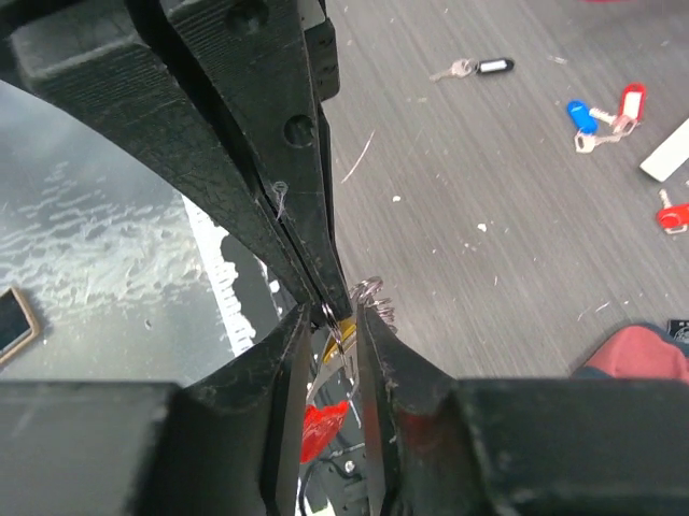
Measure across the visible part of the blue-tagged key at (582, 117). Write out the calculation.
True size ≈ 4.7 cm
Edge pixels: (573, 101), (592, 134)
Size in the image = √((592 − 573)² + (134 − 101)²) = 38 px
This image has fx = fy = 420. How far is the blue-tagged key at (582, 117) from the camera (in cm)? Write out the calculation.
Distance = focal length × true size ÷ size in the image = 420 × 4.7 ÷ 38 = 51.9 cm
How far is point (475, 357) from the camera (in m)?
0.46
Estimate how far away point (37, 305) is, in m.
0.56
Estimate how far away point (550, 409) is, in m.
0.03
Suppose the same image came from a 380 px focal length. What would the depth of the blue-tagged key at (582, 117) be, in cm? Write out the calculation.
Distance = focal length × true size ÷ size in the image = 380 × 4.7 ÷ 38 = 47.0 cm
